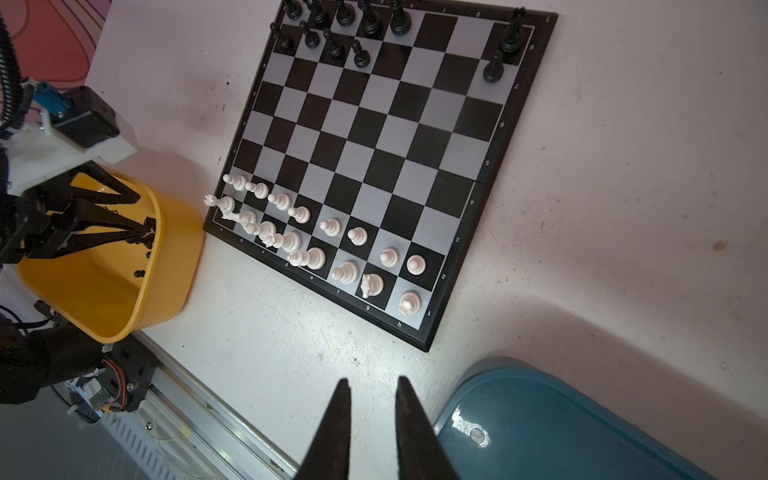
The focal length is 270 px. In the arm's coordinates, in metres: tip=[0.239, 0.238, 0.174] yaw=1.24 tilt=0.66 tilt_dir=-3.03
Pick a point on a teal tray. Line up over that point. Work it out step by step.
Teal tray: pixel (561, 424)
Spot straight below the gripper: (419, 321)
Error right in the image ≈ 0.089 m
Error up in the image ≈ -0.046 m
Image right, in the arm's axes = (cos(yaw), sin(yaw)) = (cos(1.24), sin(1.24)) = (0.325, 0.946)
Image up, in the arm's axes = (-sin(yaw), cos(yaw)) = (-0.946, 0.325)
Move = error right * image right + error up * image up = 0.089 * (0.325, 0.946) + (-0.046) * (-0.946, 0.325) = (0.072, 0.069) m
Goal = tip + move = (0.239, 0.238) + (0.072, 0.069) = (0.311, 0.307) m
Distance to move = sqrt(0.072^2 + 0.069^2) = 0.100 m
Lined up already (within 0.02 m)? 0.100 >= 0.02, so no
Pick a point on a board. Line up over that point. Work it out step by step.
Board: pixel (374, 145)
Spot straight below the gripper: (419, 321)
Error right in the image ≈ -0.039 m
Error up in the image ≈ 0.153 m
Image right, in the arm's axes = (cos(yaw), sin(yaw)) = (cos(1.24), sin(1.24)) = (0.325, 0.946)
Image up, in the arm's axes = (-sin(yaw), cos(yaw)) = (-0.946, 0.325)
Move = error right * image right + error up * image up = -0.039 * (0.325, 0.946) + 0.153 * (-0.946, 0.325) = (-0.157, 0.013) m
Goal = tip + move = (0.239, 0.238) + (-0.157, 0.013) = (0.082, 0.251) m
Distance to move = sqrt((-0.157)^2 + 0.013^2) = 0.158 m
Lined up already (within 0.02 m)? 0.158 >= 0.02, so no
